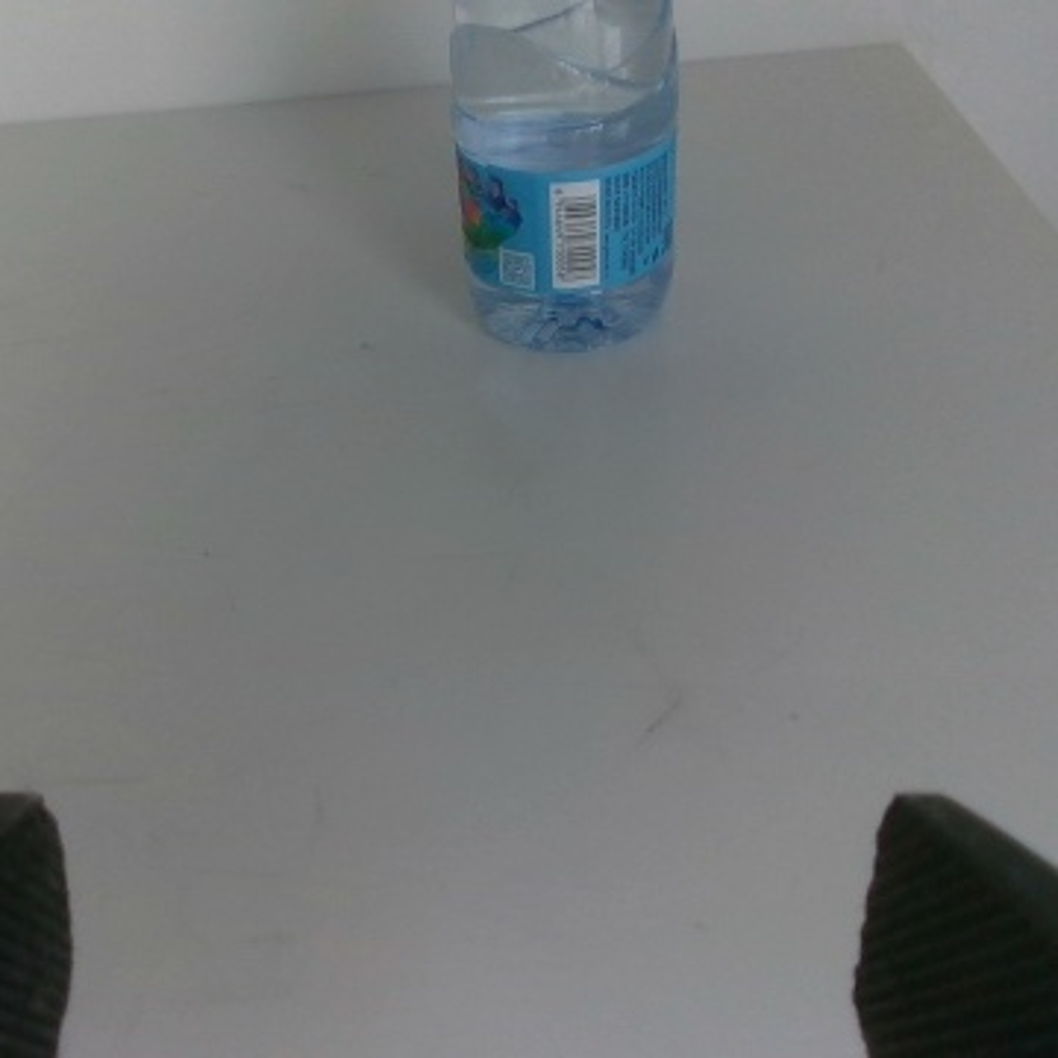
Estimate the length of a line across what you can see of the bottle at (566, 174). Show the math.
Physical size ≈ 6.0 cm
Edges: (459, 174), (671, 174)
Size in the image = 671 - 459 = 212 px
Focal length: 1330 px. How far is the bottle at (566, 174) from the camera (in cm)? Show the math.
Distance from the camera = focal length * physical size / size in the image = 1330 * 6.0 / 212 = 37.6 cm
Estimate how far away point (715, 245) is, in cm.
45.9
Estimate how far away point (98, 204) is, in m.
0.54
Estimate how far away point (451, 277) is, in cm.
46.3
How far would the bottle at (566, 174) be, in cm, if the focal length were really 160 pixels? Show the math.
Distance from the camera = focal length * physical size / size in the image = 160 * 6.0 / 212 = 4.5 cm
